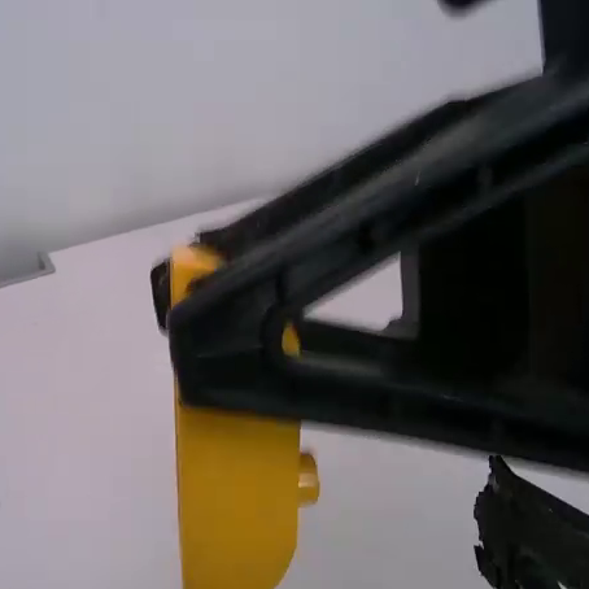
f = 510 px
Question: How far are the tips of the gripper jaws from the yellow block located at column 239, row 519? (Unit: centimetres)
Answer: 0.7 cm

